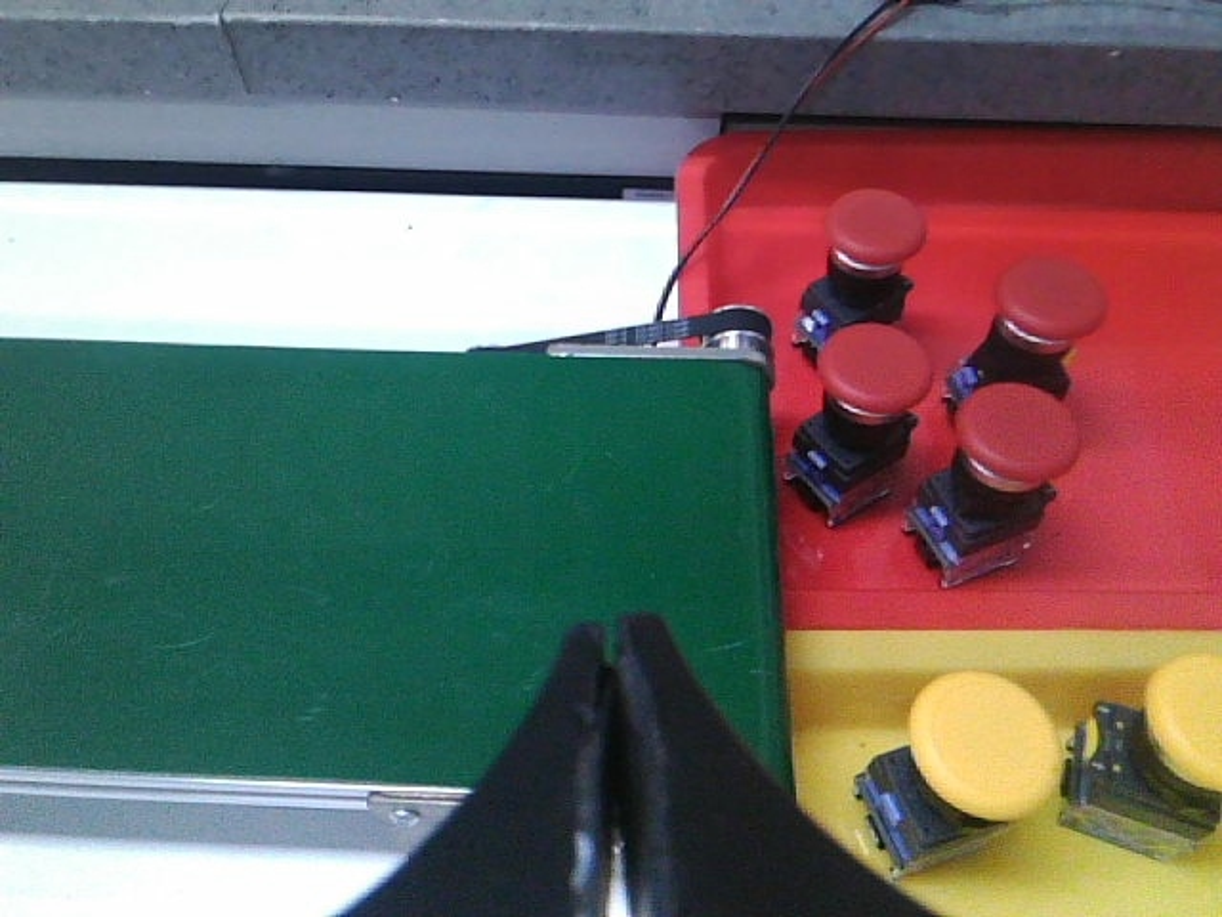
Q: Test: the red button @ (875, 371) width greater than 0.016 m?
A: Yep
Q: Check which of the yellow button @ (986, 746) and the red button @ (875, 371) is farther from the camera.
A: The red button
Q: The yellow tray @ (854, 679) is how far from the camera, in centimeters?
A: 30.2 cm
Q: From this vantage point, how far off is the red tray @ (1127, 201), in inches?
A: 18.1 in
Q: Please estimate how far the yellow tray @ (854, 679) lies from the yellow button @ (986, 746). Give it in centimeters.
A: 6.7 cm
